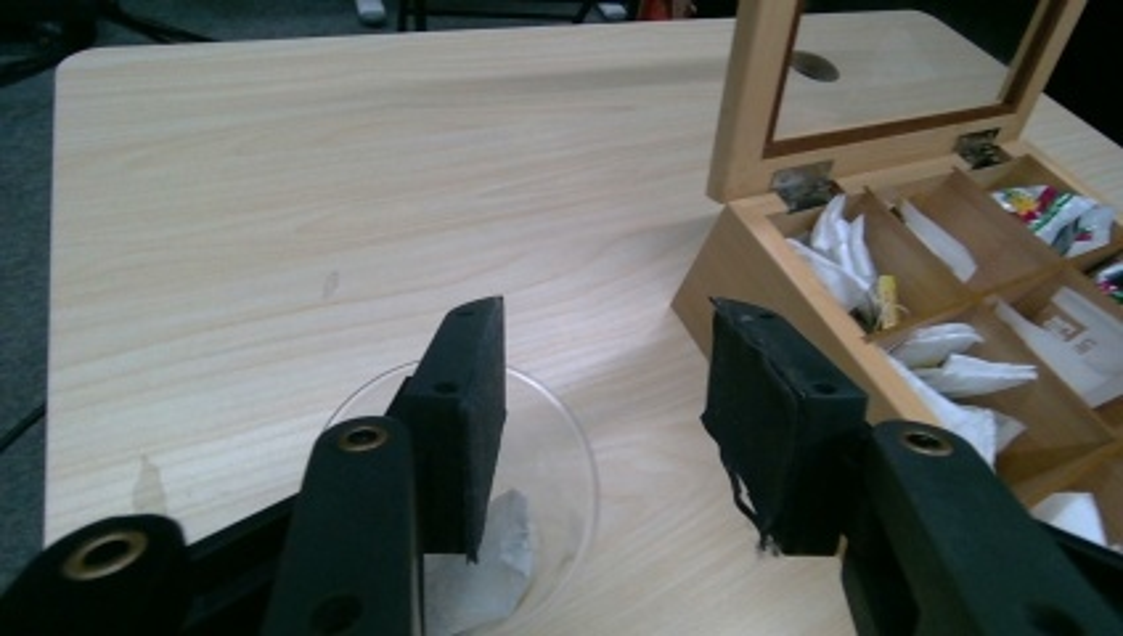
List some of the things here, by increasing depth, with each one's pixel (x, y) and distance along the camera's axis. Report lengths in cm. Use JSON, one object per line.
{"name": "white tea bag", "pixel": [1074, 512], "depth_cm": 20.3}
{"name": "white tea bag", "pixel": [957, 374], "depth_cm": 22.1}
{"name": "white tea bag", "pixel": [928, 345], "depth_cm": 23.4}
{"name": "white tea bag", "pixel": [851, 292], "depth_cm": 23.4}
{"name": "white tea bag", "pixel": [864, 266], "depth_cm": 23.8}
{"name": "clear glass bowl", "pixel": [546, 457], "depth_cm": 24.6}
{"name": "white tea bag", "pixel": [830, 231], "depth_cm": 25.5}
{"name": "white tea bag", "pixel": [1092, 332], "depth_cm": 25.9}
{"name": "colorful candy wrapper", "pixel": [1111, 279], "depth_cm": 27.3}
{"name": "white tea bag", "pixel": [954, 255], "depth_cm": 28.2}
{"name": "wooden tea box", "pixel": [899, 112], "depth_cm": 29.3}

